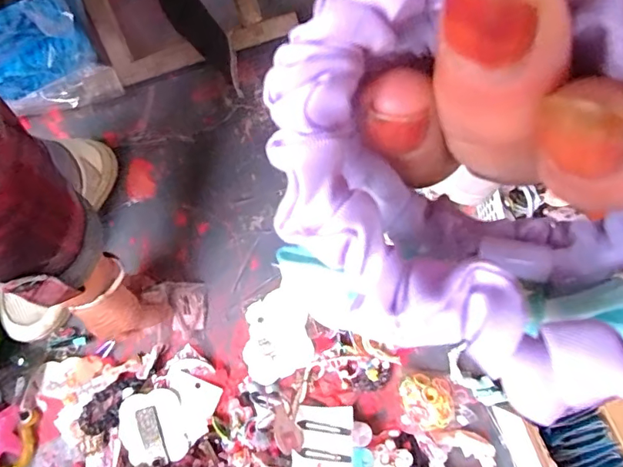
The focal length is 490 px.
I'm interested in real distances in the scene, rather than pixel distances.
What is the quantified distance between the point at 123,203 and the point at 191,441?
0.294 metres

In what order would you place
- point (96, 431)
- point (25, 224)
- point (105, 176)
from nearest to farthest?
point (25, 224)
point (96, 431)
point (105, 176)

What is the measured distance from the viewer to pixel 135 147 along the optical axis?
0.620 m

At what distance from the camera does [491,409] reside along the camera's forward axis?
556 millimetres

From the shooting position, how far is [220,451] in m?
0.539

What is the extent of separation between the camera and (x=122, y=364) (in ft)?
1.805

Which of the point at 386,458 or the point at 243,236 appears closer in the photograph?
the point at 386,458

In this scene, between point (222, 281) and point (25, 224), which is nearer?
point (25, 224)

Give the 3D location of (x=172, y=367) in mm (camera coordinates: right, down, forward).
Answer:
(-159, 152, 553)

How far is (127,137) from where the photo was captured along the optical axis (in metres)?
0.621

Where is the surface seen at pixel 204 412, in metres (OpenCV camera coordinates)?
(-0.120, 0.198, 0.544)

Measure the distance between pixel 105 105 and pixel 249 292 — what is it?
314 millimetres

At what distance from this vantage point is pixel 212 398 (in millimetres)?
548

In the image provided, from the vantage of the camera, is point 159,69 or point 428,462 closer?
point 428,462

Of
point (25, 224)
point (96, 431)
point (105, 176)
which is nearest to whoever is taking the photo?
point (25, 224)

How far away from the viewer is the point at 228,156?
0.626 m

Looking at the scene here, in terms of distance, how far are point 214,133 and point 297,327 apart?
0.271 metres

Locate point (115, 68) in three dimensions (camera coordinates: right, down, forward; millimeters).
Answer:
(-250, -208, 603)

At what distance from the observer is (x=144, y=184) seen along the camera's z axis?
61.2 centimetres

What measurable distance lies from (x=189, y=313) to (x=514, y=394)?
52.6 centimetres

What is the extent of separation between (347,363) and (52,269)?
1.049ft

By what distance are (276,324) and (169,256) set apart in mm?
155

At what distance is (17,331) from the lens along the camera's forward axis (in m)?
0.539
